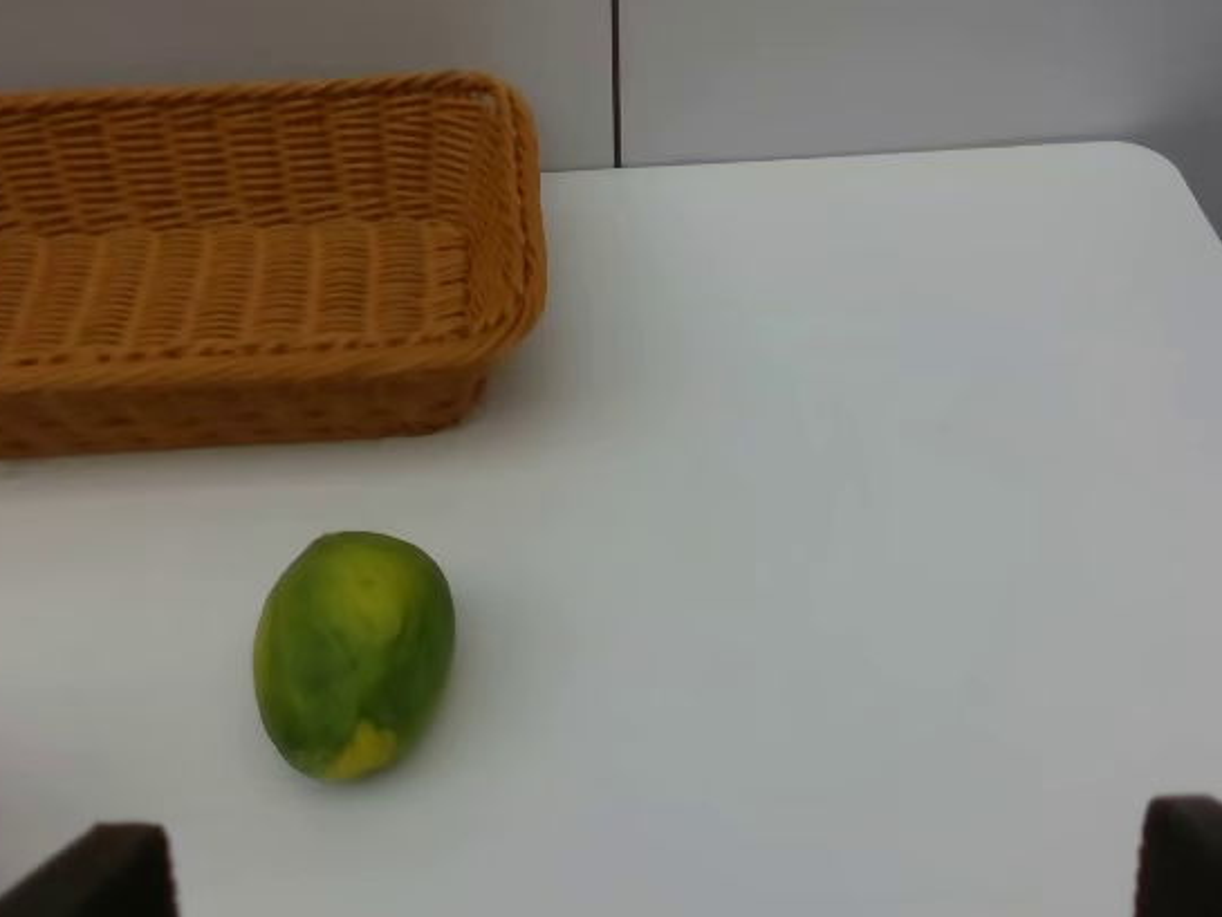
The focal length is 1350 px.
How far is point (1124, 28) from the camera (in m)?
0.66
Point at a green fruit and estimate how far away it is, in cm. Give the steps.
Position in the image: (355, 653)
Edge pixels: (321, 779), (382, 533)
Span in pixels = √((382 - 321)² + (779 - 533)²) = 253 px
Physical span ≈ 8.0 cm
Depth = focal length × physical span / span in pixels = 1350 × 8.0 / 253 = 42.7 cm
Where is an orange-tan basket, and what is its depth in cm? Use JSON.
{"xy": [209, 258], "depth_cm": 62.3}
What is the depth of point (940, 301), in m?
0.61
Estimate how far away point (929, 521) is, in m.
0.51
